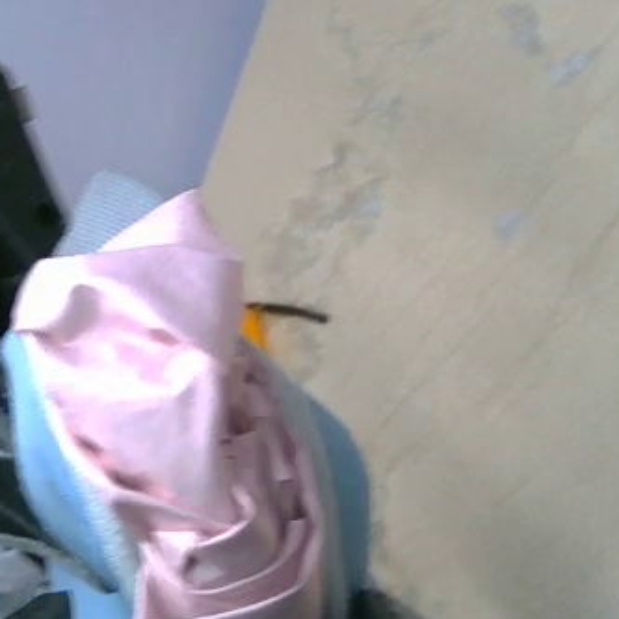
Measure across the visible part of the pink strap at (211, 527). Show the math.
Actual size ≈ 2.6 cm
Edges: (140, 556), (315, 487)
Apparent size = √((315 - 140)² + (556 - 487)²) = 188 px
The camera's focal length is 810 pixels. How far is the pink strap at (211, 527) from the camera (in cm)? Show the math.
Depth = focal length · actual size / apparent size = 810 · 2.6 / 188 = 11.2 cm
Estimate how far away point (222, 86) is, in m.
0.647
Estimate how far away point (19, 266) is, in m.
0.188
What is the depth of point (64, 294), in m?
0.111
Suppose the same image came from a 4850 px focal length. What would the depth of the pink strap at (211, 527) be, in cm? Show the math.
Depth = focal length · actual size / apparent size = 4850 · 2.6 / 188 = 67.1 cm
